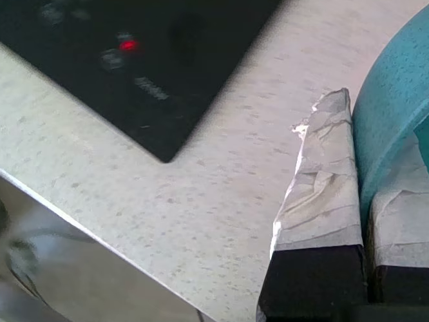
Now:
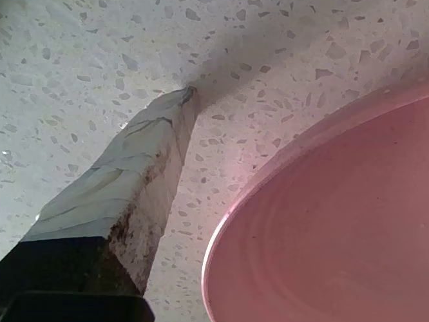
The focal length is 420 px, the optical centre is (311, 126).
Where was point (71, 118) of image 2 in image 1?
[302, 54]
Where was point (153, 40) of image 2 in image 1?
[353, 4]
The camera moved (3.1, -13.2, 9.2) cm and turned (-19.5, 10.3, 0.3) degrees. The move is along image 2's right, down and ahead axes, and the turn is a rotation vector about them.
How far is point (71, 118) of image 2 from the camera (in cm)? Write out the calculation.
Match in image 1: (302, 54)
Lens distortion: small
With the camera's turn undone = (302, 54) rotated by (19.5, -10.3, -0.3) degrees = (217, -113)
Parallax in y = -113 - 118 = -231 px
Pixels from centre = -113 - 126 = -239 px
Depth = (focal length * move down - pixels from centre * move ahead) / parallax = (420 * (-13.2) - (-239) * 9.2) / (-231) = (-5544 - (-2198.8)) / (-231) = -3345.2 / (-231) = 14.5 cm
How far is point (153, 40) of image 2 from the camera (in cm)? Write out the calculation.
Match in image 1: (353, 4)
Lens distortion: small
With the camera's turn undone = (353, 4) rotated by (19.5, -10.3, -0.3) degrees = (276, -176)
Parallax in y = -176 - 40 = -216 px
Pixels from centre = -176 - 126 = -302 px
Depth = (focal length * move down - pixels from centre * move ahead) / parallax = (420 * (-13.2) - (-302) * 9.2) / (-216) = (-5544 - (-2778.4)) / (-216) = -2765.6 / (-216) = 12.8 cm
